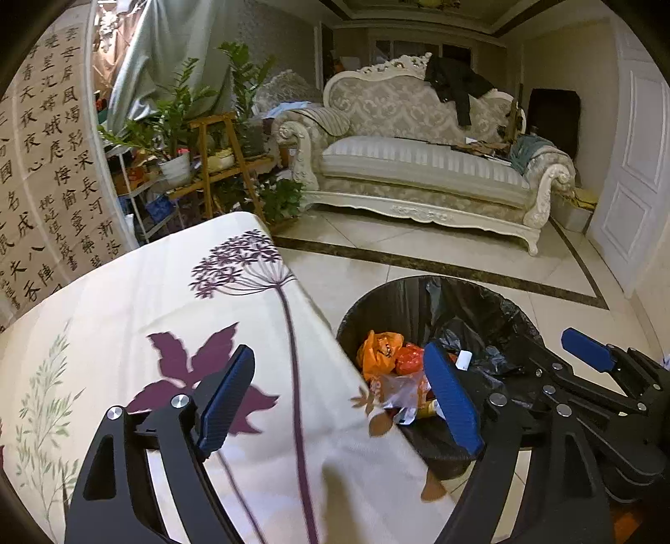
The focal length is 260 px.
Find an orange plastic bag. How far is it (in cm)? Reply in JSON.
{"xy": [377, 352], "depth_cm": 31.6}
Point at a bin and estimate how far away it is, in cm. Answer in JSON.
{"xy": [426, 309], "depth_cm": 36.5}
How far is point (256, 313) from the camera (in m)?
0.216
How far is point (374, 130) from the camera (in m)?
1.699
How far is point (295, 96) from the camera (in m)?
2.745
